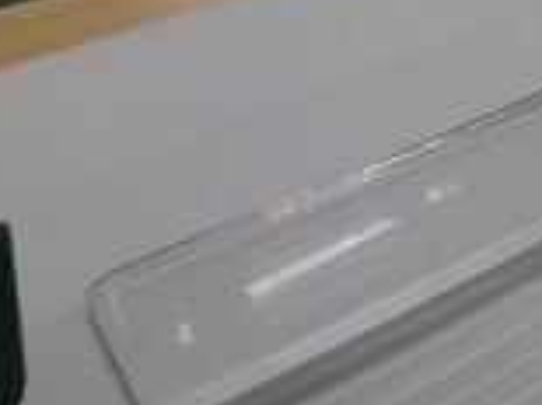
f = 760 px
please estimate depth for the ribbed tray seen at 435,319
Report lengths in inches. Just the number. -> 10.5
